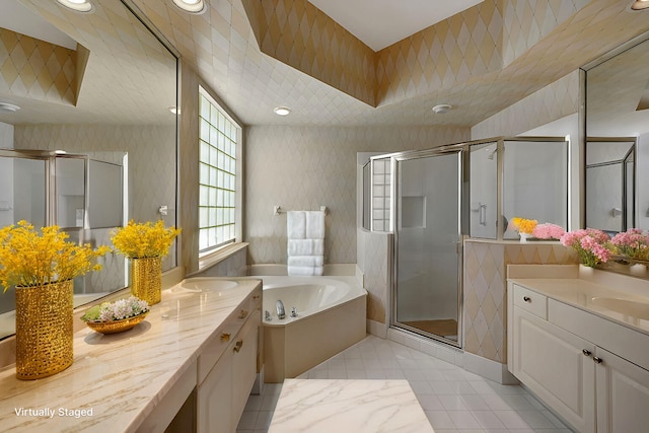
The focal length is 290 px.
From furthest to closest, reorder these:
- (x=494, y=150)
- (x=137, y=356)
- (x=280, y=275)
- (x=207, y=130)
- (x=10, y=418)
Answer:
1. (x=280, y=275)
2. (x=207, y=130)
3. (x=494, y=150)
4. (x=137, y=356)
5. (x=10, y=418)

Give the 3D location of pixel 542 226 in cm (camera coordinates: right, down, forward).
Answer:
(160, 7, 210)

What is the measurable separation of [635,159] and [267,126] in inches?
124

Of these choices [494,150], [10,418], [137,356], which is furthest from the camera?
[494,150]

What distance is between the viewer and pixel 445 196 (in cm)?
254

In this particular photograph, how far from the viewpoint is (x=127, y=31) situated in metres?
1.39

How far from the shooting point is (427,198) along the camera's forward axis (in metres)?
2.68

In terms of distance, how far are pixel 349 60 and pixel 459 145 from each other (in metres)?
1.18

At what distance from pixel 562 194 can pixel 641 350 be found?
1.35 metres

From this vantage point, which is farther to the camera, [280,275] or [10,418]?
[280,275]

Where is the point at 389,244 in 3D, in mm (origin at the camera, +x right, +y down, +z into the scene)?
(628, 273, 2744)

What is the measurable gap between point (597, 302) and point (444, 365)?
1.17m

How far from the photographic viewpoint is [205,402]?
1054mm

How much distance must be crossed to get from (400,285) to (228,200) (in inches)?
82.0

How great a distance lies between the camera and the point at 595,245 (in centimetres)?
177

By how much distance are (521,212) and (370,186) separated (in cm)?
141

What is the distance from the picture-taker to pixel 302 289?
3.02m

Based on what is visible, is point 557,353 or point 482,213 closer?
point 557,353

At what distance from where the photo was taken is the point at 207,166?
2.67m

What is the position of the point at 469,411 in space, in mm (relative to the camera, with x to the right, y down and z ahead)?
(902, 1216, 1783)

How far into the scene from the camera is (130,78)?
1.41 meters

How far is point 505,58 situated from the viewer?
2.02 meters

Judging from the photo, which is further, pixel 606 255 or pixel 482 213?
pixel 482 213
